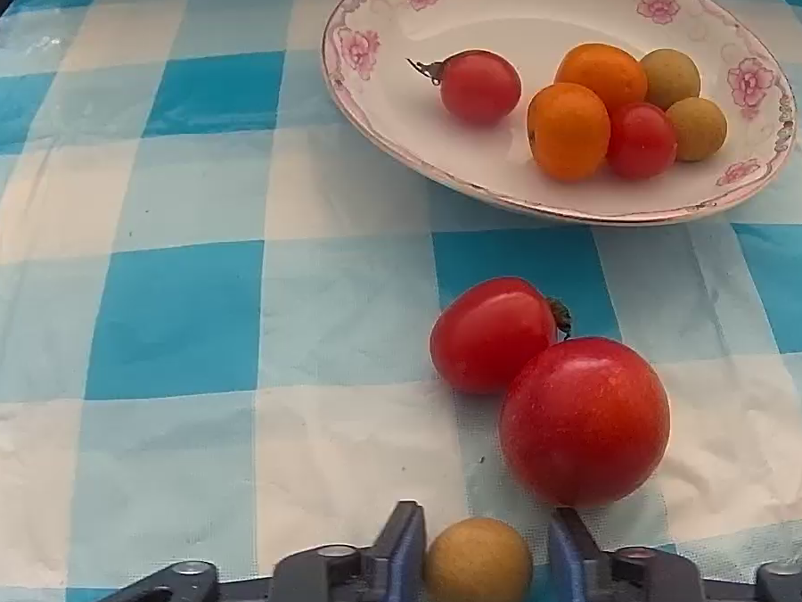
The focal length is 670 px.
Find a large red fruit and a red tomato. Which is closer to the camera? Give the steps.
Large red fruit: at (584, 424), depth ≈ 15.3 cm
Red tomato: at (500, 324), depth ≈ 17.5 cm
Compare the depths: 15.3 < 17.5
Closer: large red fruit
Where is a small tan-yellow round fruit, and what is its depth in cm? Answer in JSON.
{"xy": [480, 561], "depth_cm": 14.2}
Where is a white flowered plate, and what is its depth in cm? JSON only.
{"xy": [525, 2], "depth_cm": 27.4}
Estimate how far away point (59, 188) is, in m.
0.207
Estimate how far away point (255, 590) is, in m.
0.097
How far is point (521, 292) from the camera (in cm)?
17.9
